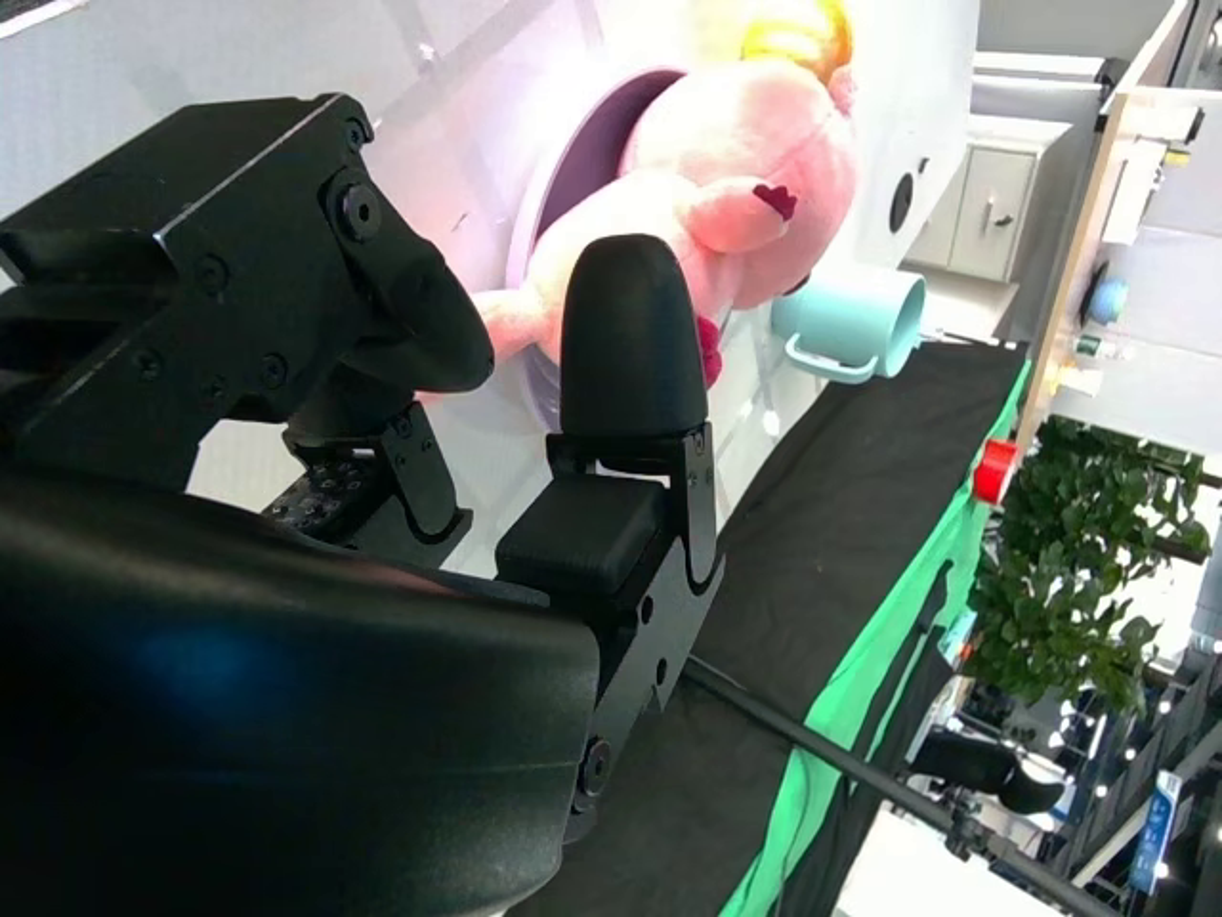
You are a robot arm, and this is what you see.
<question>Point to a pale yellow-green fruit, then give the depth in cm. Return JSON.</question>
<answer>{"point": null, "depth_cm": null}</answer>
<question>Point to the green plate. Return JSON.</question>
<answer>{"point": null}</answer>
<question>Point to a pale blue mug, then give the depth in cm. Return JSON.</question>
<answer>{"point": [860, 316], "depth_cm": 52.3}</answer>
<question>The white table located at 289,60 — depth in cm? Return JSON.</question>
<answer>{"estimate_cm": 23.2}</answer>
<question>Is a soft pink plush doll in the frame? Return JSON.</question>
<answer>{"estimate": true}</answer>
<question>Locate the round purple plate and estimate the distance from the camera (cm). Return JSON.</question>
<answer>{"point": [571, 174], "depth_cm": 34.3}</answer>
